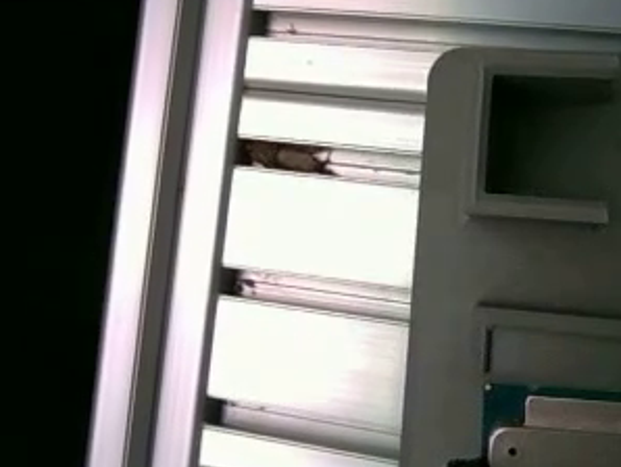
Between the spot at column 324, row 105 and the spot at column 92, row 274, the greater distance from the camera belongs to the spot at column 92, row 274.
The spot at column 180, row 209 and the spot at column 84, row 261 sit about 90.8 centimetres from each other.
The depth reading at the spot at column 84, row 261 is 110.9 centimetres.
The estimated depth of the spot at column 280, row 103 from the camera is 23.7 centimetres.
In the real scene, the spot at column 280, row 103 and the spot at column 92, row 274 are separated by 91.7 centimetres, point to point.
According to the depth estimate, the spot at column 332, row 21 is 23.5 centimetres from the camera.
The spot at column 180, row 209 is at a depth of 24.2 centimetres.
